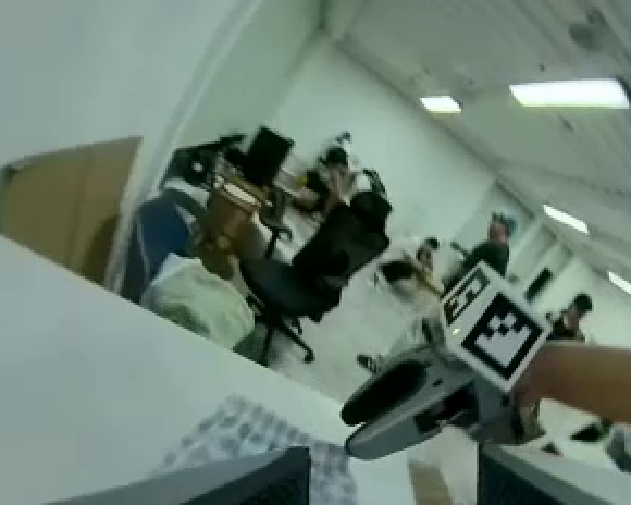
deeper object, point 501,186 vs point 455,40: point 501,186
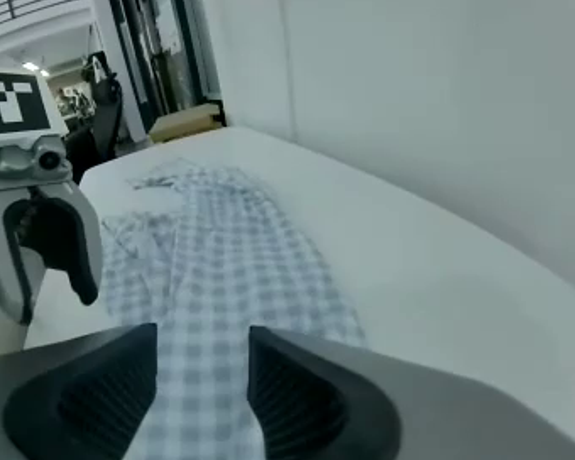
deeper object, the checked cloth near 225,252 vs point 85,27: point 85,27
